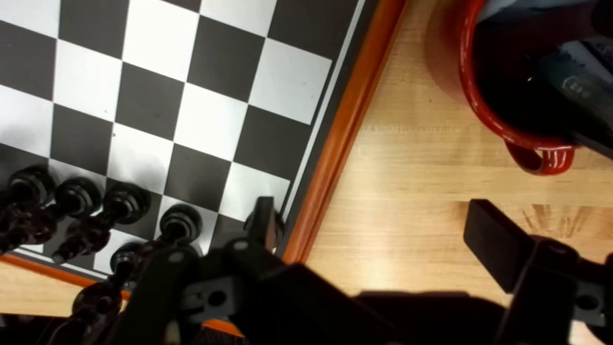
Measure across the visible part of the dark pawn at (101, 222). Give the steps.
Actual size ≈ 6.9 cm
Edge pixels: (54, 261), (142, 190)
Size in the image = √((142 - 54)² + (261 - 190)²) = 113 px
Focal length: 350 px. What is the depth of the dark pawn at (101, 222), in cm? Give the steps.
Depth = focal length × actual size / size in the image = 350 × 6.9 / 113 = 21.4 cm
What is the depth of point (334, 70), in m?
0.203
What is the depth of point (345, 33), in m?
0.197
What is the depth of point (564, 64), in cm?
15.1
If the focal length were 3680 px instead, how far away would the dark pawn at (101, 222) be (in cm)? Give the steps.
Depth = focal length × actual size / size in the image = 3680 × 6.9 / 113 = 224.7 cm
